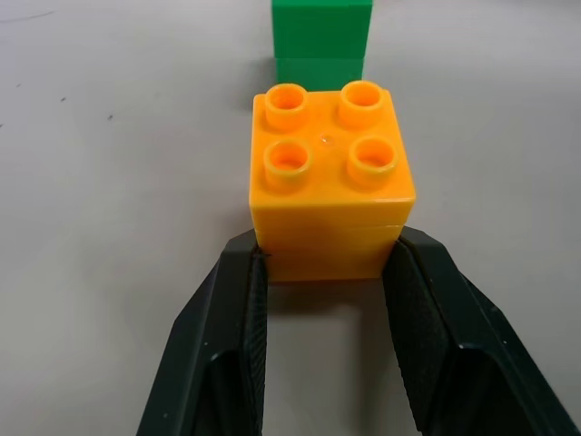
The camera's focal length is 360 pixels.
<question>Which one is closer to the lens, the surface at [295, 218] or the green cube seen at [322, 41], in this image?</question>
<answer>surface at [295, 218]</answer>
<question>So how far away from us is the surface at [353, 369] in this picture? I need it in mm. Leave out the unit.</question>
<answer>81</answer>
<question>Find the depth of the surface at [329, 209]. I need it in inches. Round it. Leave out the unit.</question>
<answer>3</answer>
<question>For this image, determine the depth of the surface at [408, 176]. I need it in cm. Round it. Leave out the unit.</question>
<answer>7</answer>
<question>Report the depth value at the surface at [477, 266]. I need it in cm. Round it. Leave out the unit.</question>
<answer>9</answer>
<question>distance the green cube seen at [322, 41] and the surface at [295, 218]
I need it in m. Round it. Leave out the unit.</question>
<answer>0.07</answer>
